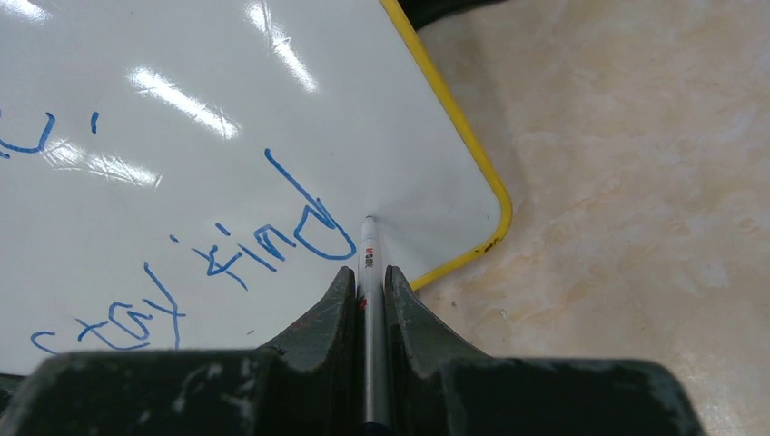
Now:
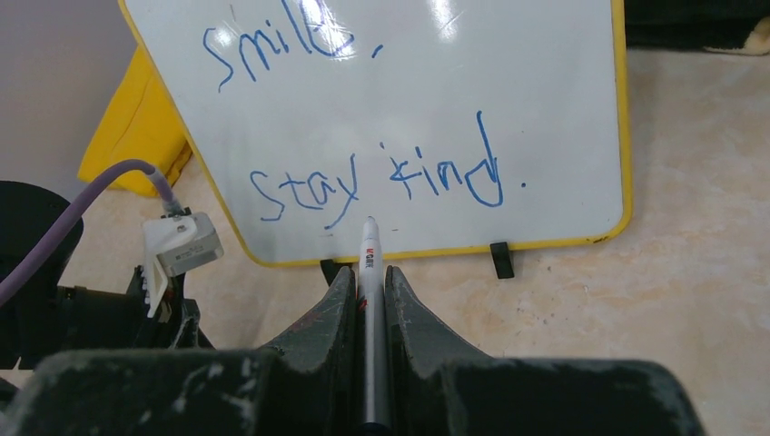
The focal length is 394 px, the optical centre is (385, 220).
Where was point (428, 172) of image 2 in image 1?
[248, 248]
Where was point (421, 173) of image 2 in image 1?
[241, 252]
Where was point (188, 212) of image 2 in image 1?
moved
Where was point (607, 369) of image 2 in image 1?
on the gripper
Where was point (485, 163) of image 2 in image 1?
[309, 210]
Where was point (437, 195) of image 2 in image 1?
[274, 272]
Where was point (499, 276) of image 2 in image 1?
hidden
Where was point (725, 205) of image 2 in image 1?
[610, 153]
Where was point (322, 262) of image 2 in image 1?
hidden
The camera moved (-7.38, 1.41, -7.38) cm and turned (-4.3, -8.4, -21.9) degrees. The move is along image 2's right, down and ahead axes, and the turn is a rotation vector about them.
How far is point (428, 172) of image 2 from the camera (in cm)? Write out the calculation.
In image 1: (248, 248)
Lens distortion: small
Without the rotation = (248, 248) rotated by (4.3, 8.4, 21.9) degrees = (313, 178)
Disparity in x = 313 − 428 = -115 px
Pixels from centre = 313 − 385 = -72 px
Depth = (focal length × move right − pixels from centre × move ahead) ÷ disparity = (394 × (-7.38) − (-72) × (-7.38)) ÷ (-115) = (-2907.72 − 531.36) ÷ (-115) = -3439.08 ÷ (-115) = 29.9 cm
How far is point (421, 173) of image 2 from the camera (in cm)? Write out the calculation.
In image 1: (241, 252)
Lens distortion: small
Without the rotation = (241, 252) rotated by (4.3, 8.4, 21.9) degrees = (306, 179)
Disparity in x = 306 − 421 = -115 px
Pixels from centre = 306 − 385 = -79 px
Depth = (focal length × move right − pixels from centre × move ahead) ÷ disparity = (394 × (-7.38) − (-79) × (-7.38)) ÷ (-115) = (-2907.72 − 583.02) ÷ (-115) = -3490.74 ÷ (-115) = 30.4 cm
